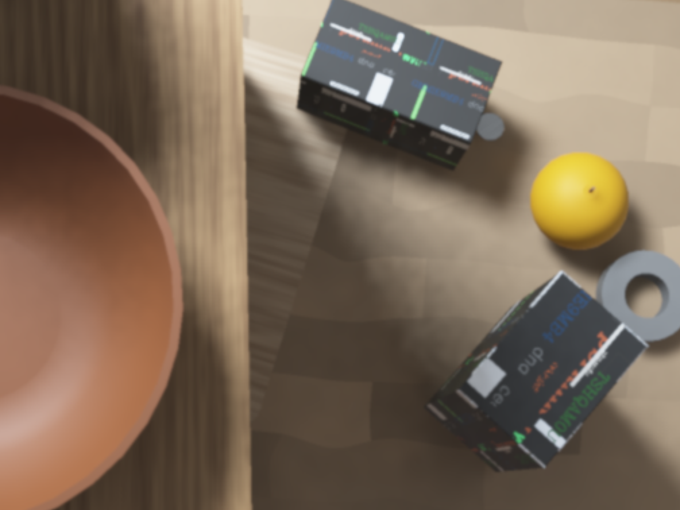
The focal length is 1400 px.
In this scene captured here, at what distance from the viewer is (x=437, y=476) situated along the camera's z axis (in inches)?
38.44

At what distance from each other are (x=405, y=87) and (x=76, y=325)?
48.9 cm

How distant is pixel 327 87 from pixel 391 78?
0.044 m

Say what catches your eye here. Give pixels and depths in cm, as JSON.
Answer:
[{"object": "box", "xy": [536, 377], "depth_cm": 82.5}]

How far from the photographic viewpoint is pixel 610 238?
975 mm

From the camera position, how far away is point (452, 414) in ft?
2.991

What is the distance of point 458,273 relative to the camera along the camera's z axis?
1.002 m

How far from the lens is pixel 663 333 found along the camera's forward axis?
984 mm

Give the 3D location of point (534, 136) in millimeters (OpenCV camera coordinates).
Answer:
(142, -86, 1022)

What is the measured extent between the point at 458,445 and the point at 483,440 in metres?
0.080

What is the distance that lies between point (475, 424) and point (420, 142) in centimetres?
21.2

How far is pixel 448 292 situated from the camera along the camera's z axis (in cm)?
99.9

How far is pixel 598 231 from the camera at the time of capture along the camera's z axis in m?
0.960

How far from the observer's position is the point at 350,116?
0.980m

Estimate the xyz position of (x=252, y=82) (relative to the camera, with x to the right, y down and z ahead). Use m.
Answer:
(-0.063, -0.125, 1.015)
